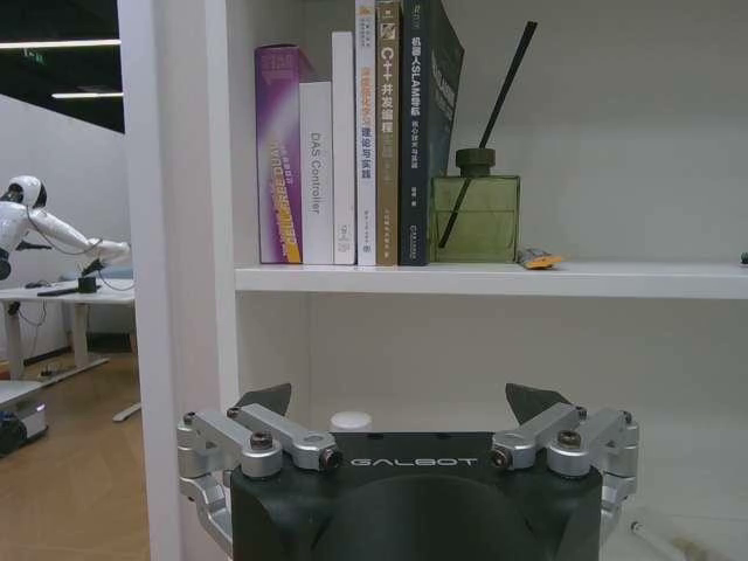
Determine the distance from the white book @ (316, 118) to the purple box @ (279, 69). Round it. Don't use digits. six centimetres
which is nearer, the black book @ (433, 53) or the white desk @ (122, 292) the black book
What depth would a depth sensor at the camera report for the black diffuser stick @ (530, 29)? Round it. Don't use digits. forty-seven centimetres
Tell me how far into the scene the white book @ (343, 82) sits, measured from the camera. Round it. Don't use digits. forty-one centimetres
